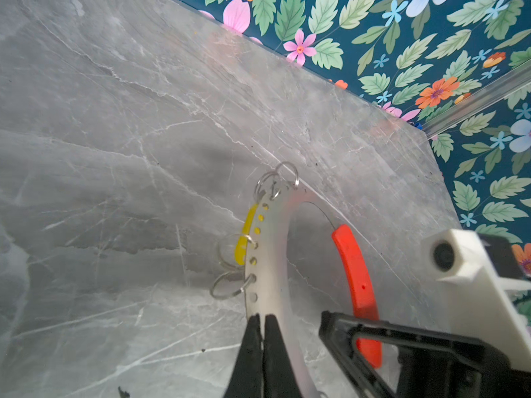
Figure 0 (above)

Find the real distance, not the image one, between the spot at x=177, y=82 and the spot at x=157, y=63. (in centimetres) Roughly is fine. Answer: 3
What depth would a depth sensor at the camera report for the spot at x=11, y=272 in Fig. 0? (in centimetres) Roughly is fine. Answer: 14
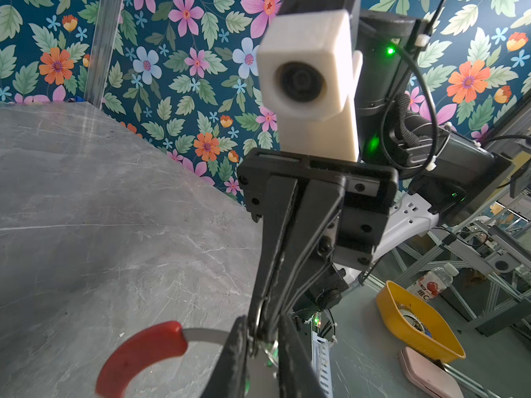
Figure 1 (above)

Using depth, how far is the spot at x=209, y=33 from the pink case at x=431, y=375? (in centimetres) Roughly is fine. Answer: 98
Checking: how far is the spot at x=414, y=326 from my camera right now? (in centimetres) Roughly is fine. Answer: 70
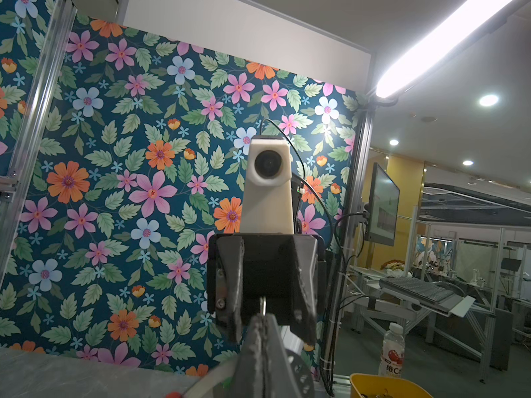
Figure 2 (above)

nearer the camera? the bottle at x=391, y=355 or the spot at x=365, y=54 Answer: bottle at x=391, y=355
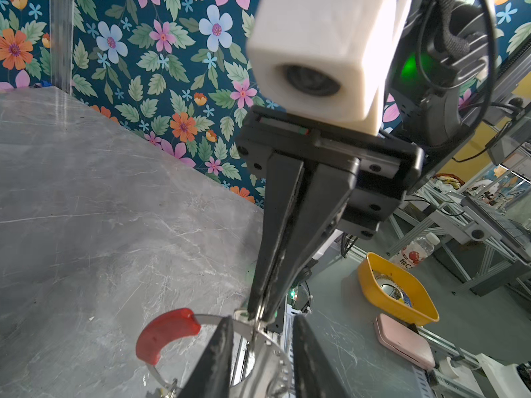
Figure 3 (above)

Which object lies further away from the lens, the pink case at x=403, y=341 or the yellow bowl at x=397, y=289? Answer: yellow bowl
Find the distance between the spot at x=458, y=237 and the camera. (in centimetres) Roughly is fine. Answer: 64
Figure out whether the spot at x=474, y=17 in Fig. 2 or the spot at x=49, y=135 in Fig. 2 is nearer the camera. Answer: spot at x=474, y=17 in Fig. 2
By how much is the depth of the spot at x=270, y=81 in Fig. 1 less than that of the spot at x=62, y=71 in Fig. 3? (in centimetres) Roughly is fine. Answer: 55
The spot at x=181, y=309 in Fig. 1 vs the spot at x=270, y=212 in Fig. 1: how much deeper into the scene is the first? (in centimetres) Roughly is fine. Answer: 24
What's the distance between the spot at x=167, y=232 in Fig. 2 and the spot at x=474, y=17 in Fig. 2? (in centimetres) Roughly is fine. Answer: 86
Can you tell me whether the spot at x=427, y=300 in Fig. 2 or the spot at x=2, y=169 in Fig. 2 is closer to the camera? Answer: spot at x=427, y=300 in Fig. 2
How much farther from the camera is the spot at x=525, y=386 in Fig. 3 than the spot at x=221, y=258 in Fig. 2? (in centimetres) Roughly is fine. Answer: 42
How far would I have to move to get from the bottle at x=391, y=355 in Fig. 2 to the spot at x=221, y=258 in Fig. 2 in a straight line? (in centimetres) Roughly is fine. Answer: 86
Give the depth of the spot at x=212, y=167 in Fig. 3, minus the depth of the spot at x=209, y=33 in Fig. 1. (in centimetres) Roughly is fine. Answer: 17
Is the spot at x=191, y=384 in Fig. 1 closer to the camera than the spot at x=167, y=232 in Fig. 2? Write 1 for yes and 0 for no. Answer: 1
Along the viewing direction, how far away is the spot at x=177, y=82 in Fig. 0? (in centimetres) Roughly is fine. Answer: 25
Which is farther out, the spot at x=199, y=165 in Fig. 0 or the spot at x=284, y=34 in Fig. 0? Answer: spot at x=284, y=34 in Fig. 0
